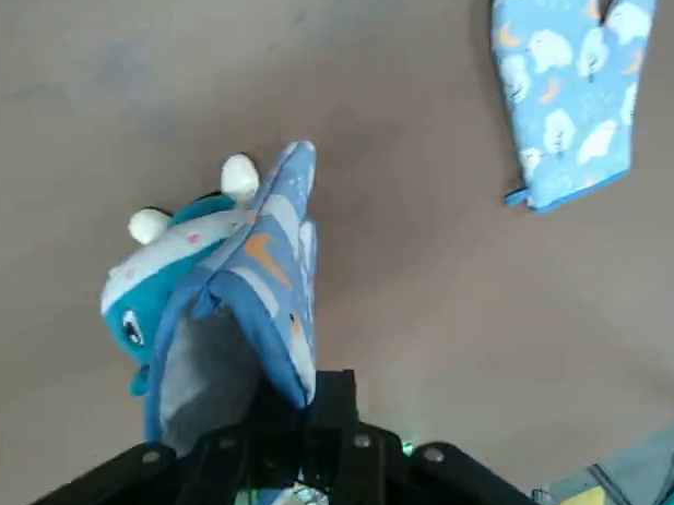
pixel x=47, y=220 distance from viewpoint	39.8cm
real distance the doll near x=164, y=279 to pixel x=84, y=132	19.1cm
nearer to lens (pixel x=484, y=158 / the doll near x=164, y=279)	The doll near x=164, y=279
